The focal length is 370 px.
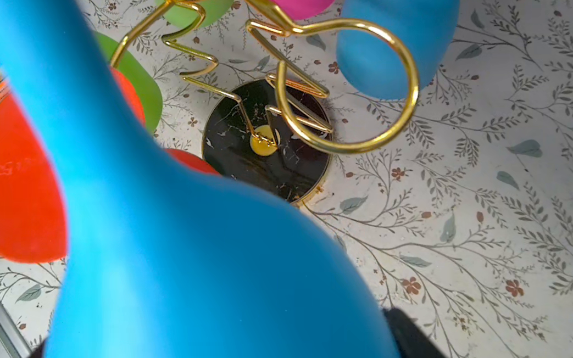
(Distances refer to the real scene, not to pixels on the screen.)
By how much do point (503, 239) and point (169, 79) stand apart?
421 mm

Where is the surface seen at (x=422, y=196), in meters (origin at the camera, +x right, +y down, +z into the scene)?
(0.140, 0.014, 0.422)

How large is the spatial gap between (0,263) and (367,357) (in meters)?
0.53

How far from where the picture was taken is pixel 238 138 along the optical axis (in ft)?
1.42

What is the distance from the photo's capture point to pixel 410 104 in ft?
0.45

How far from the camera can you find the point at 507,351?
38.6cm

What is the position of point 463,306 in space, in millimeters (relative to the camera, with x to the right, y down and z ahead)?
(163, 108, 396)

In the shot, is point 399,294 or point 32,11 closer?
point 32,11

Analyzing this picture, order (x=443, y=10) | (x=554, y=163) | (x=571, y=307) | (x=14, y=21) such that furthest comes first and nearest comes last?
(x=554, y=163), (x=571, y=307), (x=443, y=10), (x=14, y=21)

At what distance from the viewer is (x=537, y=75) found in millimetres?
441

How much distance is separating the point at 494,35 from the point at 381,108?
0.16 m

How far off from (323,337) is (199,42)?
1.619 ft

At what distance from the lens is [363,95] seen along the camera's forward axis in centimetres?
45.3

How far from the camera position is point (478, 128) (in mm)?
433

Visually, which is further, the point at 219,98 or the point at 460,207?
the point at 219,98

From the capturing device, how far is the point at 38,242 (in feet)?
0.41

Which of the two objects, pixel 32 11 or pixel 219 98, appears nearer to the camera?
pixel 32 11

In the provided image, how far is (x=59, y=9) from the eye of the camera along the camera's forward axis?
3.8 centimetres

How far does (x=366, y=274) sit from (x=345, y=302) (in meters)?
0.35

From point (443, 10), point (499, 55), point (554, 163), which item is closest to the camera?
point (443, 10)

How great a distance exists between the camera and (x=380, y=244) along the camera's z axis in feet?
1.36

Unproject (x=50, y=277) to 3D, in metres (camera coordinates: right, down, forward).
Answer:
(-0.287, 0.110, 0.435)

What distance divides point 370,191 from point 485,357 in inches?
6.56
